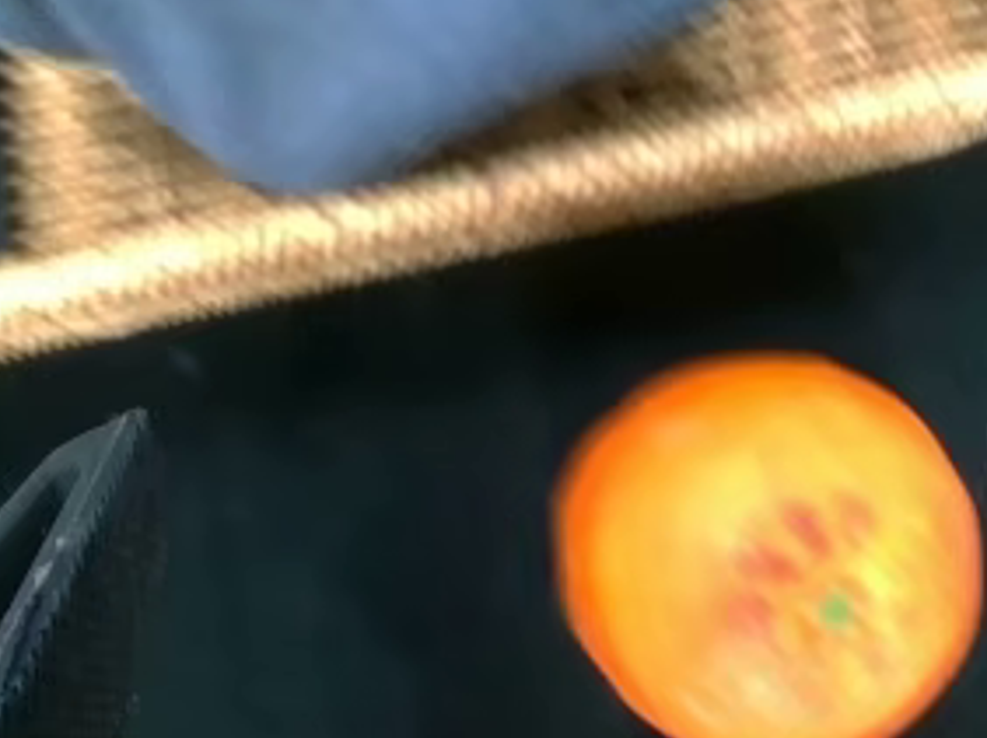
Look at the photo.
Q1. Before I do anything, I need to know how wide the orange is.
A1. Best guess: 6.5 centimeters.

